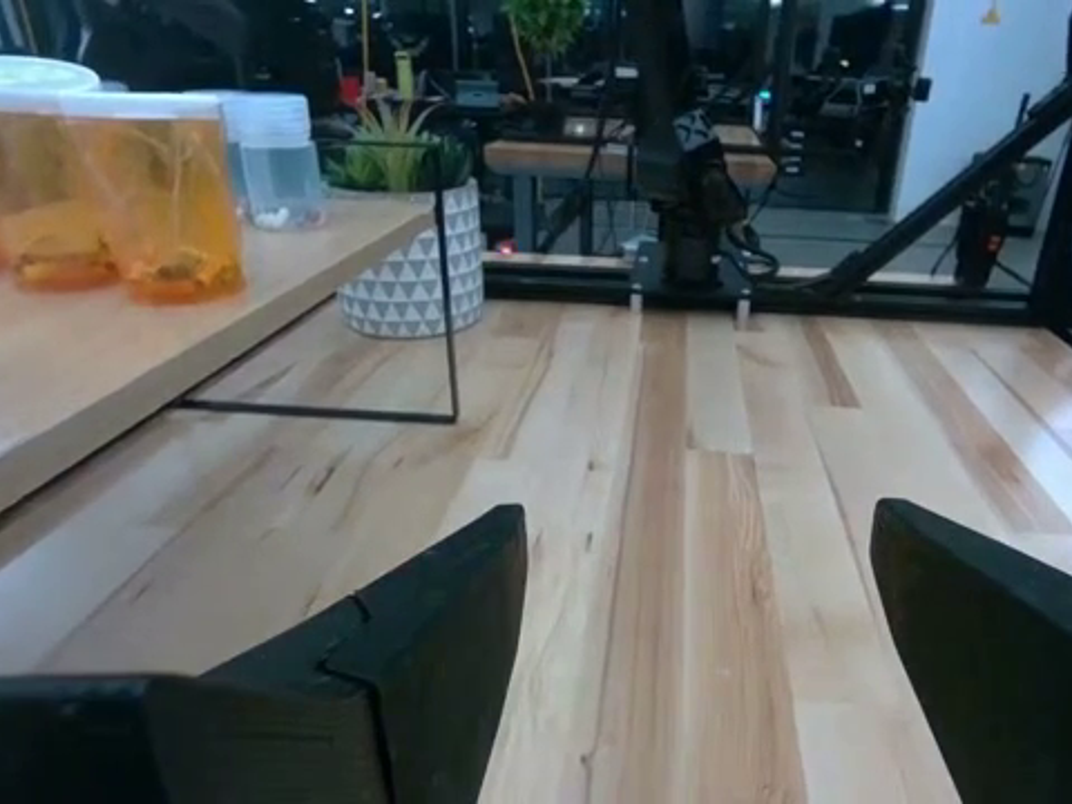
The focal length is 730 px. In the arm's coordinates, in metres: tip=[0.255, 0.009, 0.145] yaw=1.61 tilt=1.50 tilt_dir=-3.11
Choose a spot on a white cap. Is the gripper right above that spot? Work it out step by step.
White cap: pixel (81, 103)
Spot straight below the gripper: below the picture
Offset right in the picture ≈ -0.185 m
Offset up in the picture ≈ 0.152 m
Picture right, in the arm's axes = (cos(yaw), sin(yaw)) = (cos(1.61), sin(1.61)) = (-0.039, 0.999)
Picture up, in the arm's axes = (-sin(yaw), cos(yaw)) = (-0.999, -0.039)
Move = offset right × picture right + offset up × picture up = -0.185 × (-0.039, 0.999) + 0.152 × (-0.999, -0.039) = (-0.145, -0.191) m
Goal = tip + move = (0.255, 0.009) + (-0.145, -0.191) = (0.110, -0.182) m
Length of the move = √((-0.145)² + (-0.191)²) = 0.240 m
Lined up (within 0.02 m)? 0.240 ≥ 0.02, so no
